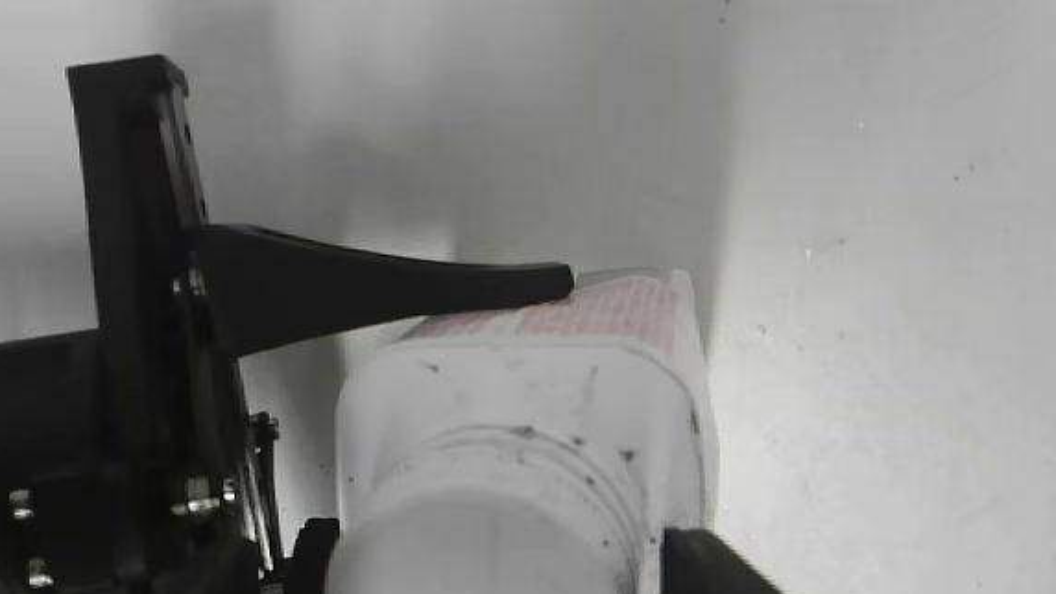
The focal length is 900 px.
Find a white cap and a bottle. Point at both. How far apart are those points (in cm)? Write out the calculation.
White cap: at (479, 585), depth ~ 11.5 cm
Bottle: at (525, 447), depth ~ 12.5 cm
Difference in the image plane ~ 1.8 cm
Depth difference = 12.5 - 11.5 = 1.0 cm
Total distance = sqrt(difference in the image plane**2 + depth difference**2) = sqrt(1.8**2 + 1.0**2) = 2.1 cm
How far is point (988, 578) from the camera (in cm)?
22.5
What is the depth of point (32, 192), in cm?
25.6
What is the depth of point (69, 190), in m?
0.253
